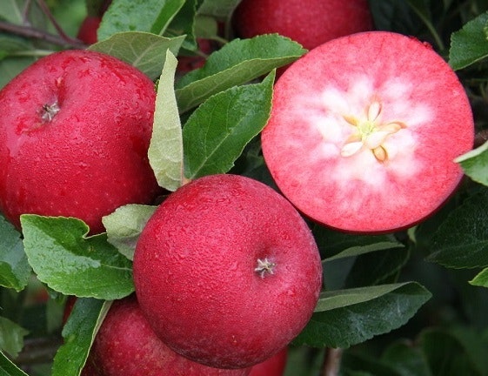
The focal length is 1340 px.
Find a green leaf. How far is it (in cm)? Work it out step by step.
Position in the image: (167, 132)
Opposite edges: (167, 52), (167, 188)
Size in the image = 188 - 52 = 136 px
Real size: about 5.0 cm
Depth = focal length * real size / size in the image = 1340 * 5.0 / 136 = 49.3 cm
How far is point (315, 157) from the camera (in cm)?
52.8
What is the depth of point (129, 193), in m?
0.51
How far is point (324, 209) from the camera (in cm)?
51.8
